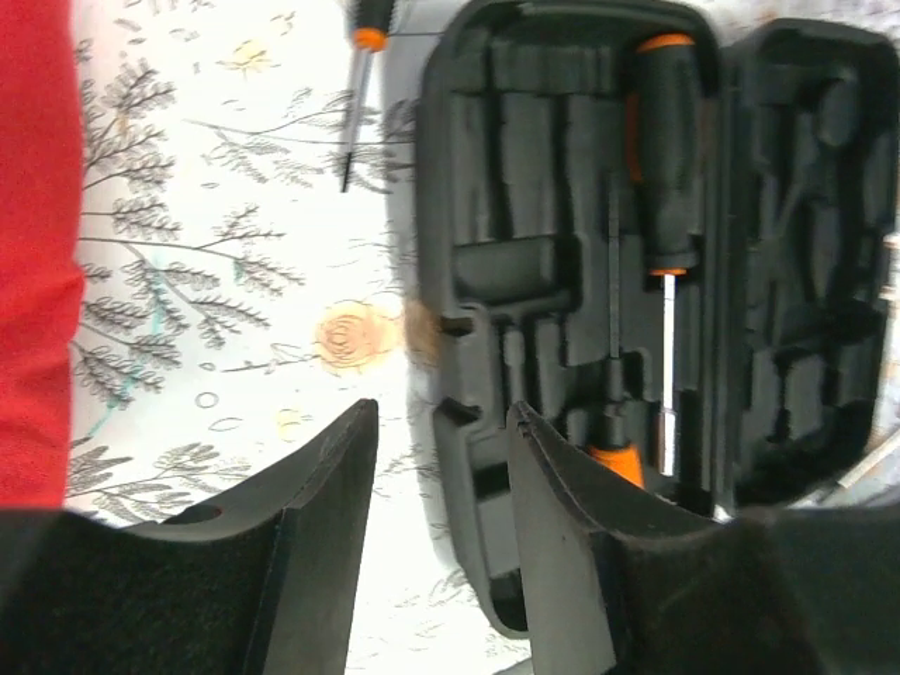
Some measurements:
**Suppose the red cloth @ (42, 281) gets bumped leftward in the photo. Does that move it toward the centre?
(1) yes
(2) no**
(2) no

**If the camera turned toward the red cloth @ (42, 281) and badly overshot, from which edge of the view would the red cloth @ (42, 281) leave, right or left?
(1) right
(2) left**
(1) right

